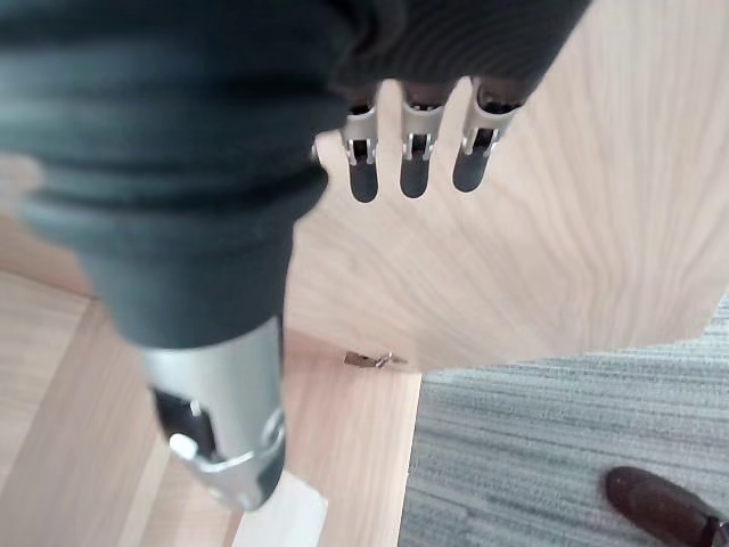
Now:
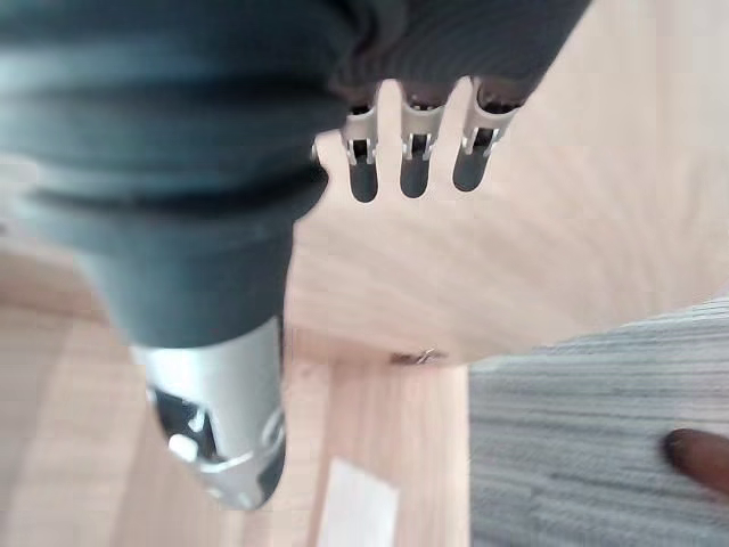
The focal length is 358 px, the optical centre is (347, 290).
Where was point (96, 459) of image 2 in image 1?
out of view
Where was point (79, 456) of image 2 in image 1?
out of view
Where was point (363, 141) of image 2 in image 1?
on the gripper
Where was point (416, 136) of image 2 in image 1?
on the gripper
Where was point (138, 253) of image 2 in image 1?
on the gripper
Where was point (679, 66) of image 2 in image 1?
out of view
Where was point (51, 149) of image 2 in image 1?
on the gripper
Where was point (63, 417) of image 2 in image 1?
out of view
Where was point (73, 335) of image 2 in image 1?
out of view
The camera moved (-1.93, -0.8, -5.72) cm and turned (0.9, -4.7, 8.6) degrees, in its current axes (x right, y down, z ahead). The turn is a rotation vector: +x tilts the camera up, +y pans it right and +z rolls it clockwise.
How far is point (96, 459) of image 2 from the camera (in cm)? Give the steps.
In image 1: out of view, so can't triangulate
Depth ≈ 39.7 cm
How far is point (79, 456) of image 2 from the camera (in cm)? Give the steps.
In image 1: out of view, so can't triangulate
Depth ≈ 38.8 cm
